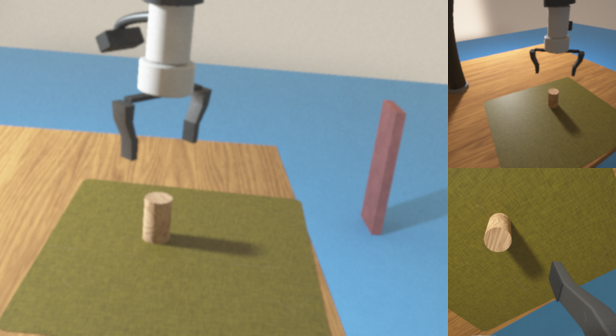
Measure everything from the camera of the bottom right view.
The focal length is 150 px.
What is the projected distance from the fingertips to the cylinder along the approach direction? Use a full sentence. The forward distance from the fingertips along the gripper's axis to the cylinder is 7.0 cm.
